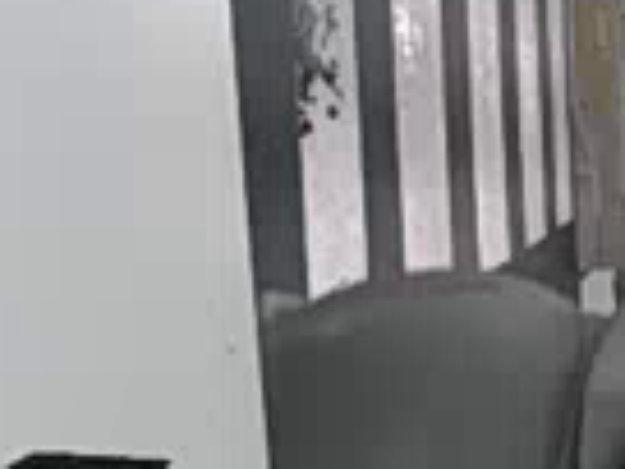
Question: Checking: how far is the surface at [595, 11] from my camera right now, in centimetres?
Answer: 688.9 centimetres

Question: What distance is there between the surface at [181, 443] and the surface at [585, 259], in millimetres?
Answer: 6158 millimetres

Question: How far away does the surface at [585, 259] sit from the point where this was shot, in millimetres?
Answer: 6435 millimetres

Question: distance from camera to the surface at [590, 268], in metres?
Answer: 6.475 metres

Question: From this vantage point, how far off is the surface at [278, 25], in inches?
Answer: 94.8 inches

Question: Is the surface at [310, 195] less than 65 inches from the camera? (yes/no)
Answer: no

